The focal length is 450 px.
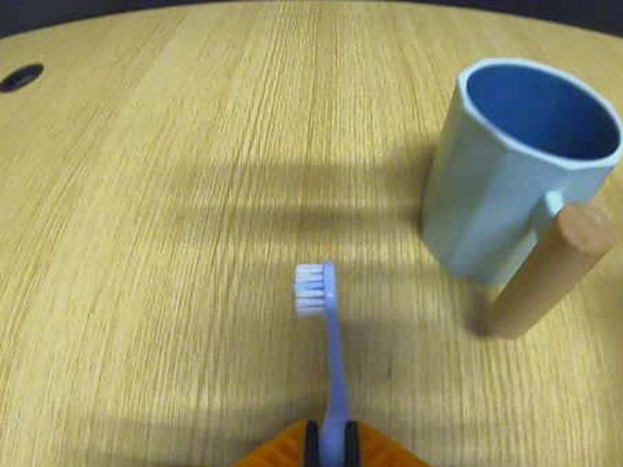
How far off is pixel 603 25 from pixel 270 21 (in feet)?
1.421

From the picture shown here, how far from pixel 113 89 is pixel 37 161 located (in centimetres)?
9.9

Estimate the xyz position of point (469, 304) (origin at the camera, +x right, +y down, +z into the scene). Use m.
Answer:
(0.078, 0.040, 0.206)

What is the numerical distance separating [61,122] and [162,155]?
4.82 inches

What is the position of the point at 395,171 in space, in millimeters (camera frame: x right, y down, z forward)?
(51, -44, 264)

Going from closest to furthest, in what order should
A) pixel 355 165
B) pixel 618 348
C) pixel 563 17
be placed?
pixel 618 348 → pixel 355 165 → pixel 563 17

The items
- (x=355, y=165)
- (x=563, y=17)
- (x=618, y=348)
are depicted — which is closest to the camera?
(x=618, y=348)

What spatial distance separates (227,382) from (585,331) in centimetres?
18.1

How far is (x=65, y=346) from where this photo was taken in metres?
0.194

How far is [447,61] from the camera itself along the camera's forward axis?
346 mm

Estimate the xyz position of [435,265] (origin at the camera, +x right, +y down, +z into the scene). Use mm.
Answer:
(64, 19, 221)

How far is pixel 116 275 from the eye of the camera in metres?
0.219

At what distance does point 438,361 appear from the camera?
18.8cm

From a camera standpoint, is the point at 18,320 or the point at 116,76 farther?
the point at 116,76

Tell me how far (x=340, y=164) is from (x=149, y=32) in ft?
1.011

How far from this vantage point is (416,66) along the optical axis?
33.9cm

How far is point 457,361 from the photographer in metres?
0.188

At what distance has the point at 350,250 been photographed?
227 millimetres

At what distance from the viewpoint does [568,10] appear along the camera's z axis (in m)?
0.419

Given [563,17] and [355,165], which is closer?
[355,165]

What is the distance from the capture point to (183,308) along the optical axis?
208mm

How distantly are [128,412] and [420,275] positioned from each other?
0.161 metres

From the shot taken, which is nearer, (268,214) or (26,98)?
(268,214)
